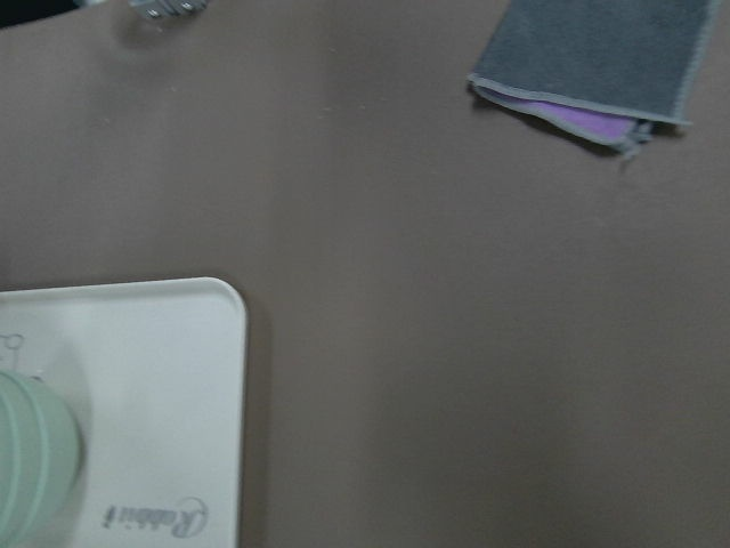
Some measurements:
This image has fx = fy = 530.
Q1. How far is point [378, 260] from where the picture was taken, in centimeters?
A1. 36.9 cm

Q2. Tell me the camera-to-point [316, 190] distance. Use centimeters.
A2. 39.3 cm

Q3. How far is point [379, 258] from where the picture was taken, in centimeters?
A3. 36.9 cm

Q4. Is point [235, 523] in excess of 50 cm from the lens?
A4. No

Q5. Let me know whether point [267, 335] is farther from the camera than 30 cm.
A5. Yes

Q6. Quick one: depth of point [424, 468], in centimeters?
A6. 33.6 cm

